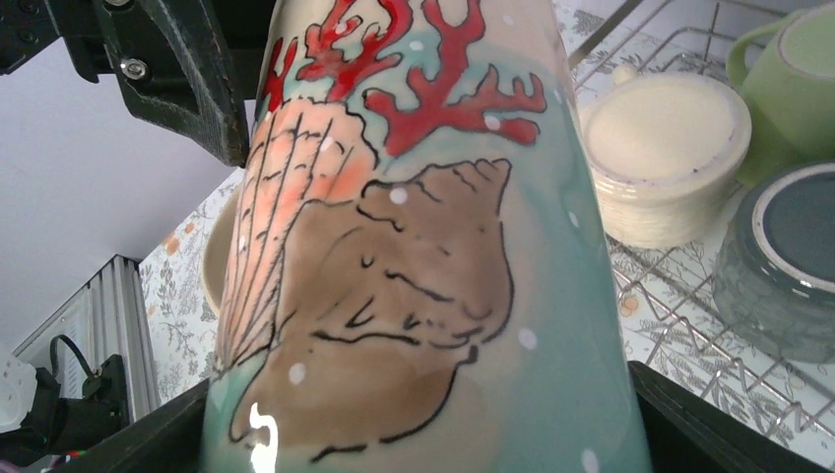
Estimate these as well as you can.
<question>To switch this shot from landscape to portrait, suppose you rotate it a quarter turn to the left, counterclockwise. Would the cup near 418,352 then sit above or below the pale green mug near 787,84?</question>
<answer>below</answer>
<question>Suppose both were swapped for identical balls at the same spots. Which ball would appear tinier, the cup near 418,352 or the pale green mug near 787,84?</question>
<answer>the pale green mug</answer>
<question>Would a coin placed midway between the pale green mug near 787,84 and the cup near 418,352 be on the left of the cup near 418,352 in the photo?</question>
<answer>no</answer>
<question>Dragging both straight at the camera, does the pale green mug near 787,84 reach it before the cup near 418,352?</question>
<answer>no</answer>
